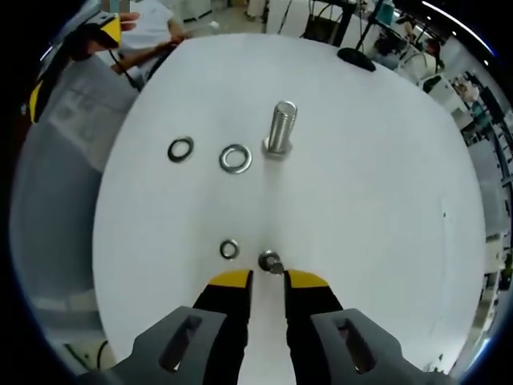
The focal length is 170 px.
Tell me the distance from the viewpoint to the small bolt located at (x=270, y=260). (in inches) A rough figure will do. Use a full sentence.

The small bolt located at (x=270, y=260) lies at roughly 6 in from the camera.

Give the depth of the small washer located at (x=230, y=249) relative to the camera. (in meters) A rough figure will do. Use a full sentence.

Measured from the camera, the small washer located at (x=230, y=249) is 0.15 m away.

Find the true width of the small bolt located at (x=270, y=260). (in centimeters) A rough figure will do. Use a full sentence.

For the small bolt located at (x=270, y=260), the width is 2 cm.

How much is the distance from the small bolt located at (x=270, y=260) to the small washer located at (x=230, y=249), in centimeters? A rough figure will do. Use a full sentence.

The Euclidean distance from the small bolt located at (x=270, y=260) to the small washer located at (x=230, y=249) measures 4 cm.

